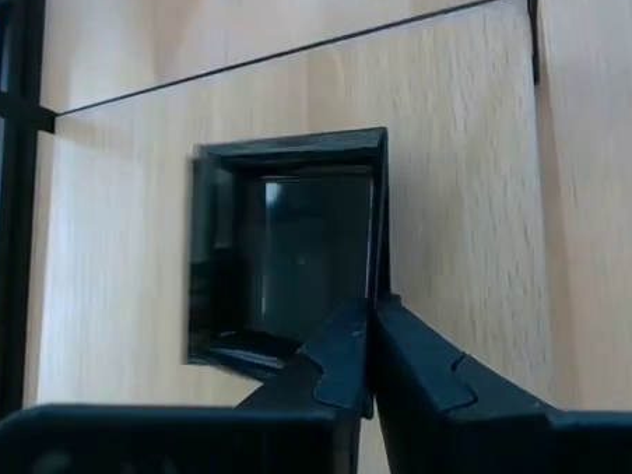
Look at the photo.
the point at x=565, y=403 observed depth - 13.6cm
the point at x=562, y=153 ↔ the point at x=393, y=388 distance - 10.9cm
depth of the point at x=120, y=371 - 21.2cm
more remote of the point at x=393, y=388 and the point at x=547, y=55 - the point at x=547, y=55
